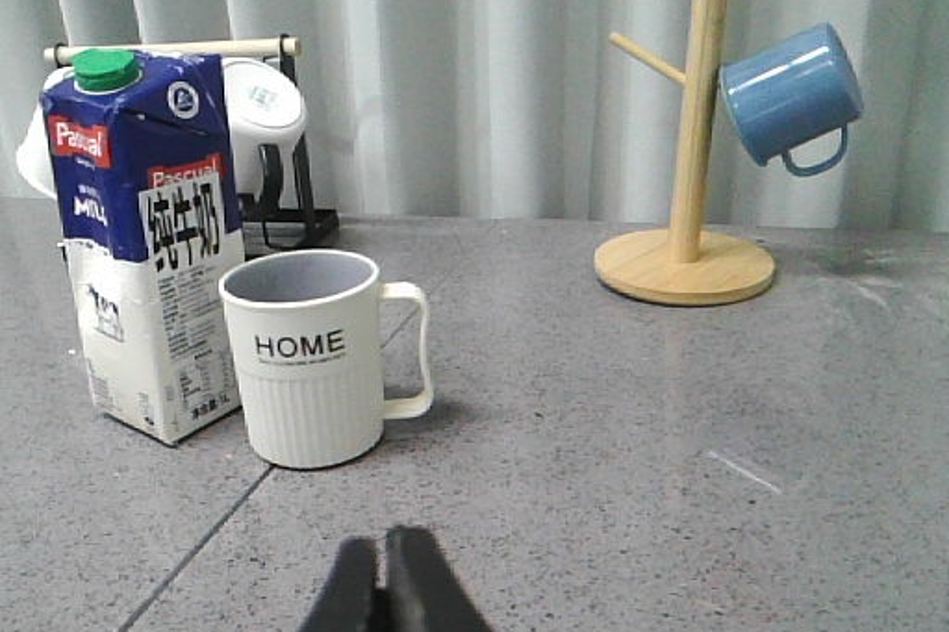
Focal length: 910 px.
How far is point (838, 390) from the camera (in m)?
0.514
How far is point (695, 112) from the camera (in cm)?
62.4
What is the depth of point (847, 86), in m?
0.568
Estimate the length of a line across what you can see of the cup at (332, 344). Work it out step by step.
Physical size ~ 11.5 cm
Opposite edges: (314, 250), (355, 456)
Size in the image = sqrt((355 - 314)**2 + (456 - 250)**2) = 210 px
